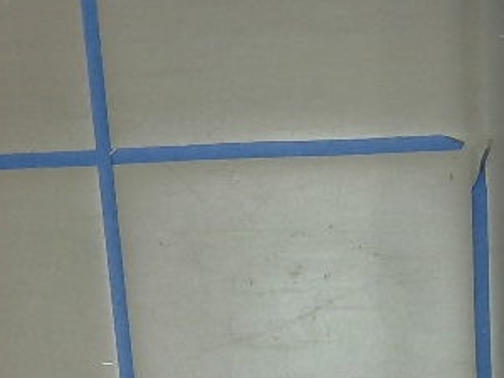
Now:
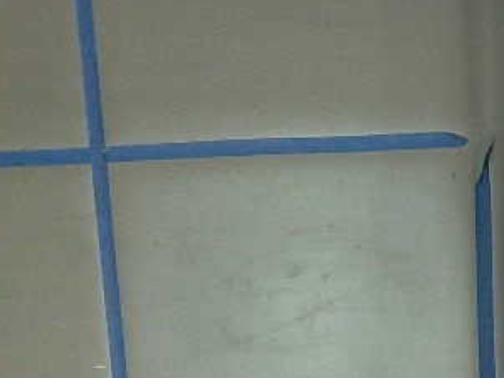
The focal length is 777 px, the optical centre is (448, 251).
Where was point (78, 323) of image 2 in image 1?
[85, 321]
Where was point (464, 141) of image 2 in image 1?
[461, 145]
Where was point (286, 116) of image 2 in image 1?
[288, 120]
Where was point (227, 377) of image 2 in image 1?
[231, 373]
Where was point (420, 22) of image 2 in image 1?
[419, 29]
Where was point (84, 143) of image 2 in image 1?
[91, 145]
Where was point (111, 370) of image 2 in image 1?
[118, 367]
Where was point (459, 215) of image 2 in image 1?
[456, 217]
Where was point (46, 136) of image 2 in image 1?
[53, 139]
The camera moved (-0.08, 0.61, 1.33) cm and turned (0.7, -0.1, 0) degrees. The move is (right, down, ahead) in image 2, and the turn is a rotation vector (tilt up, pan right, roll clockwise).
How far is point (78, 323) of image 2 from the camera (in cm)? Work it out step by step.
Match in image 1: (85, 321)
Lens distortion: small
Without the rotation = (85, 321) rotated by (-0.7, 0.1, 0) degrees = (86, 331)
Shift in x = 86 - 78 = 8 px, too small to triangulate
Depth by eye: about 50.8 cm
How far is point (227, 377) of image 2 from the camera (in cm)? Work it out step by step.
Match in image 1: (231, 373)
Lens distortion: small
Without the rotation = (231, 373) rotated by (-0.7, 0.1, 0) degrees = (232, 383)
Shift in y = 383 - 377 = 6 px, too small to triangulate
Depth by eye: about 50.8 cm
